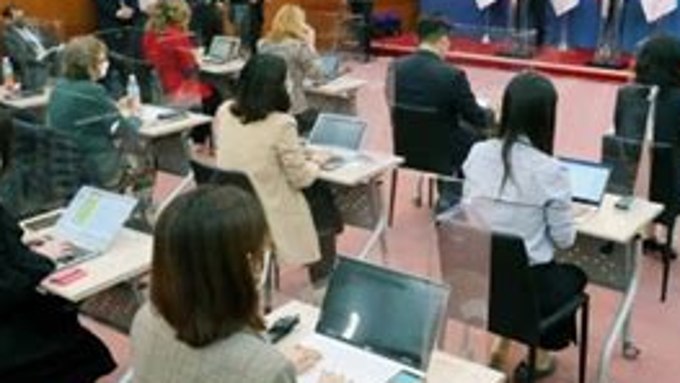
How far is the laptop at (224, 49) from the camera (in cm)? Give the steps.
Opposite edges: (204, 53), (240, 53)
Real size ≈ 31.9 cm
Apparent size = 240 − 204 = 36 px
Focal length ≈ 780 px
Depth = focal length × real size ÷ apparent size = 780 × 31.9 ÷ 36 = 691.2 cm
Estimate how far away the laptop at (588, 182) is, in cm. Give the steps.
Opposite edges: (564, 170), (609, 170)
Real size ≈ 18.6 cm
Apparent size = 609 − 564 = 45 px
Depth = focal length × real size ÷ apparent size = 780 × 18.6 ÷ 45 = 322.4 cm
